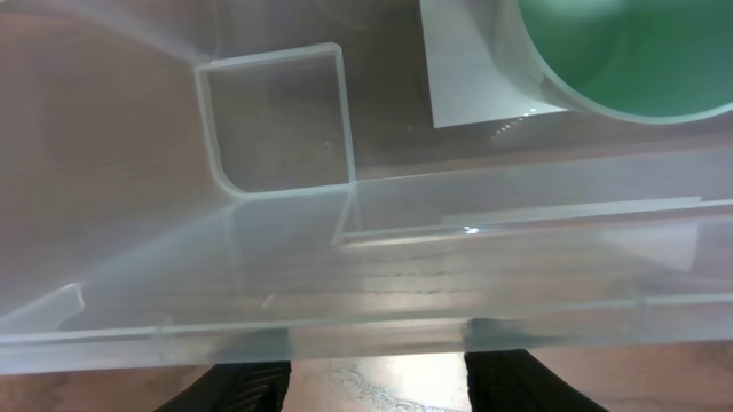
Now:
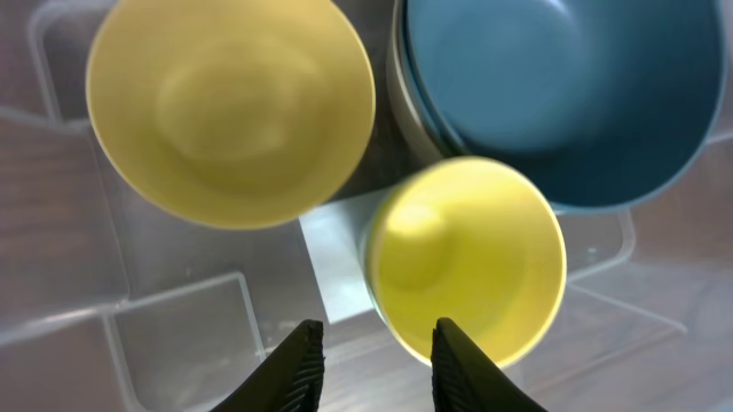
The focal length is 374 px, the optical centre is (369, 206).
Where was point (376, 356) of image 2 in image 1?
[486, 187]
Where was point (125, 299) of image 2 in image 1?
[215, 58]
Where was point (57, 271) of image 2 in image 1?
[157, 16]
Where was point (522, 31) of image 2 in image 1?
out of view
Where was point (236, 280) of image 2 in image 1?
[332, 55]
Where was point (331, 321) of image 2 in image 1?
[440, 127]
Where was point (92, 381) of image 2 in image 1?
[182, 139]
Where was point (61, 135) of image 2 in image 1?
out of view
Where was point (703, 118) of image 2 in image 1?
out of view
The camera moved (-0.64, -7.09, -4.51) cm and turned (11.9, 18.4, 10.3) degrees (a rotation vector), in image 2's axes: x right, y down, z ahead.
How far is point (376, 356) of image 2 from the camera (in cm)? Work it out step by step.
Match in image 1: (486, 187)
Lens distortion: small
Without the rotation = (486, 187) rotated by (-11.9, -18.4, -10.3) degrees = (365, 255)
Parallax in y = 255 - 356 = -101 px
Pixels from centre = 255 - 206 = 49 px
Depth = (focal length × move down - pixels from centre × move ahead) / parallax = (374 × (-7.09) - 49 × (-4.51)) / (-101) = (-2651.66 - (-220.99)) / (-101) = -2430.67 / (-101) = 24.1 cm
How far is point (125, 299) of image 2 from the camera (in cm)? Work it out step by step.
Match in image 1: (215, 58)
Lens distortion: small
Without the rotation = (215, 58) rotated by (-11.9, -18.4, -10.3) degrees = (39, 166)
Parallax in y = 166 - 299 = -133 px
Pixels from centre = 166 - 206 = -40 px
Depth = (focal length × move down - pixels from centre × move ahead) / parallax = (374 × (-7.09) - (-40) × (-4.51)) / (-133) = (-2651.66 - 180.4) / (-133) = -2832.06 / (-133) = 21.3 cm
